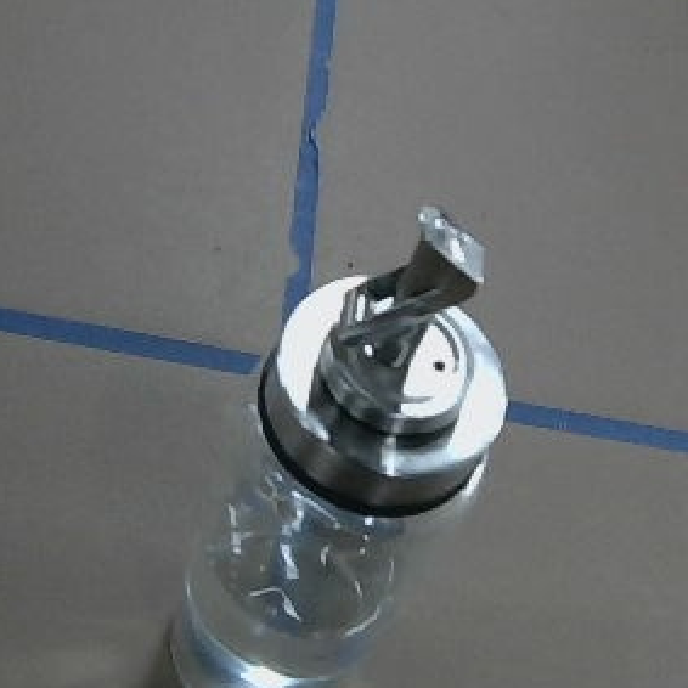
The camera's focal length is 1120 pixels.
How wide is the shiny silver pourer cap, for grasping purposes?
Approx. 2.0in
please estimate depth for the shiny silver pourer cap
Approx. 9.1in
